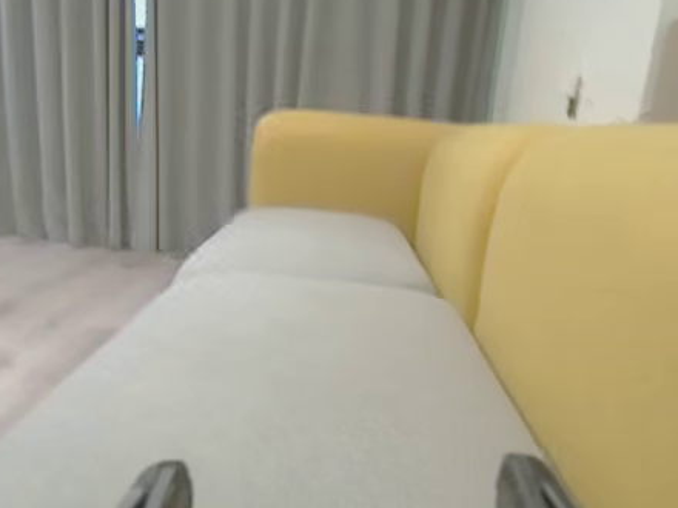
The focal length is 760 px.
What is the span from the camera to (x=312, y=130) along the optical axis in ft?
8.717

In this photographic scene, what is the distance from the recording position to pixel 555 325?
920 mm

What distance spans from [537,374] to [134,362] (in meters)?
0.495

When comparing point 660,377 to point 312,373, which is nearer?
point 660,377

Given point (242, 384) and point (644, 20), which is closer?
point (242, 384)

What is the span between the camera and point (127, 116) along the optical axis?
3.477 m

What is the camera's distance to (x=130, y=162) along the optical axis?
3.498 m

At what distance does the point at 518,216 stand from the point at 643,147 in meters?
0.387

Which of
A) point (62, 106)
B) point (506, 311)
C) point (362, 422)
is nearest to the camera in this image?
point (362, 422)

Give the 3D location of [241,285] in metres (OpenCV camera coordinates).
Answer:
(-0.164, 0.054, 1.294)

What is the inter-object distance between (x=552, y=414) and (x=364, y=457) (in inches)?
11.82

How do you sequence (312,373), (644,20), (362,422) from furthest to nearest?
1. (644,20)
2. (312,373)
3. (362,422)

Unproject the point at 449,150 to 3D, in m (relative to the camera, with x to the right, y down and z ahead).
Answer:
(0.293, -0.267, 2.131)

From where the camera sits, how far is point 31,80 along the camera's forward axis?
11.340 feet

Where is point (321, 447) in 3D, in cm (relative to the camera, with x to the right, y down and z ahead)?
(-1.6, 16.9, 65.4)

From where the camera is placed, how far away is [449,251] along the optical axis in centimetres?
172.6

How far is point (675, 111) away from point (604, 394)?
0.949 meters

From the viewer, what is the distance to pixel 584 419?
2.456ft

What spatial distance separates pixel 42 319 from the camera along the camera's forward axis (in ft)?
7.498

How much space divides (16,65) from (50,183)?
49.4 cm

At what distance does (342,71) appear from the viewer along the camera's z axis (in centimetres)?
343.3

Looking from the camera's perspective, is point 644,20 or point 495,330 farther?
point 644,20

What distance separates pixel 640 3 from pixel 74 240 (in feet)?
8.535
